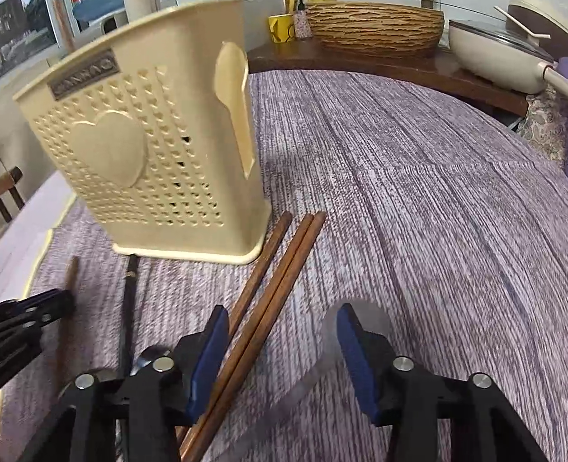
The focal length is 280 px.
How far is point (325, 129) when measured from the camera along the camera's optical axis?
0.297 m

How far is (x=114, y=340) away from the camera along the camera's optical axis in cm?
15.2

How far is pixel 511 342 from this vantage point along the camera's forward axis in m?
0.117

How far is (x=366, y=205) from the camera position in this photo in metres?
0.208

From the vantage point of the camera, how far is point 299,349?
14.1 centimetres

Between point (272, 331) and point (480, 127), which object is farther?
point (480, 127)

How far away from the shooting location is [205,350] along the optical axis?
0.285 ft

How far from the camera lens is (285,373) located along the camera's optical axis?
0.132 metres

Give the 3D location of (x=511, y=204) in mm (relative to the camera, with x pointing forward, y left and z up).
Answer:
(191, -207, 26)

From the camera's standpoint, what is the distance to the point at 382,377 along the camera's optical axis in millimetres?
72

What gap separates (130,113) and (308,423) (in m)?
0.170

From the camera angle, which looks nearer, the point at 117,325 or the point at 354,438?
the point at 354,438

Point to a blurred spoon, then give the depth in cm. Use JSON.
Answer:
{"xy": [305, 382], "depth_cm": 12.8}

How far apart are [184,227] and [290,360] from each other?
10.2 centimetres

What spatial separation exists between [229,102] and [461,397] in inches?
6.00

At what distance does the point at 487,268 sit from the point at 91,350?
28.4 cm

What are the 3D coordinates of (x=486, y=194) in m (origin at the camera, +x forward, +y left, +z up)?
(0.203, -0.184, 0.035)

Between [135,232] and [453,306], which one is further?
[135,232]
